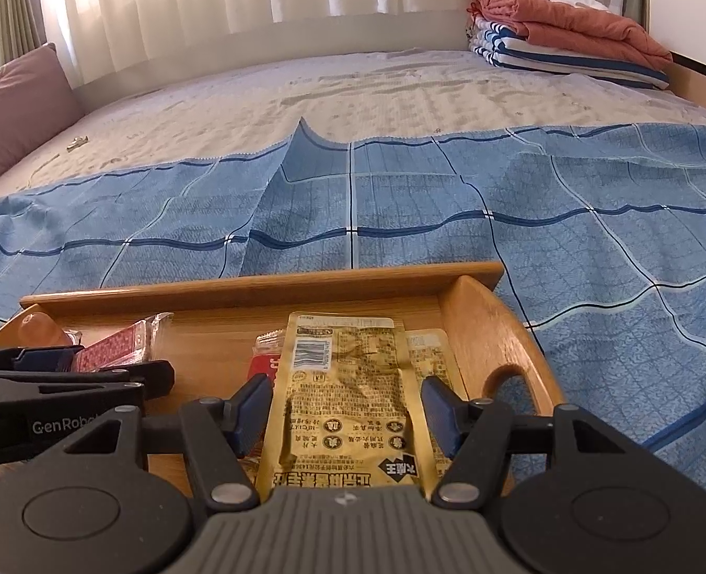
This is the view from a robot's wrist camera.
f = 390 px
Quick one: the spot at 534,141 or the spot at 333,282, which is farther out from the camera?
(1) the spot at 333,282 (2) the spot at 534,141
(2) the spot at 534,141

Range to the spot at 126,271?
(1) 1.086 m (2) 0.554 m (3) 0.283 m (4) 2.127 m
(3) 0.283 m

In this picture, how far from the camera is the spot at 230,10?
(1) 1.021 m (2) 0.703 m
(1) 1.021 m

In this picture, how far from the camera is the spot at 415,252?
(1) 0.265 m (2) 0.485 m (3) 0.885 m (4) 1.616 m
(1) 0.265 m

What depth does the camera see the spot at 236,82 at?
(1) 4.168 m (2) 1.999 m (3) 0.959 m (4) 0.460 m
(3) 0.959 m

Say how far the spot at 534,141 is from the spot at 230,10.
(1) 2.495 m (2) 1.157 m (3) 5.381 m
(2) 1.157 m

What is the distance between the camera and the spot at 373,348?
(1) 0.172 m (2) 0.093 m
(1) 0.172 m

